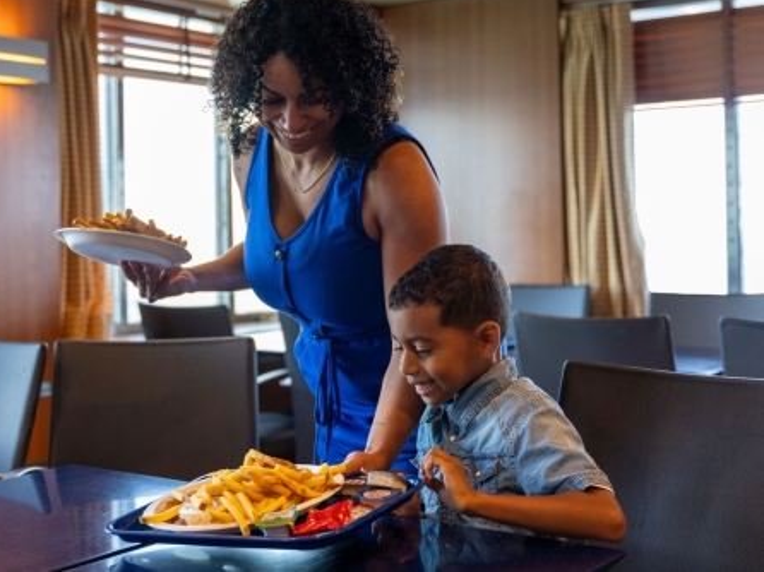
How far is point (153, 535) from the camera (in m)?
1.15
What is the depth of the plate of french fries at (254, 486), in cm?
125.9
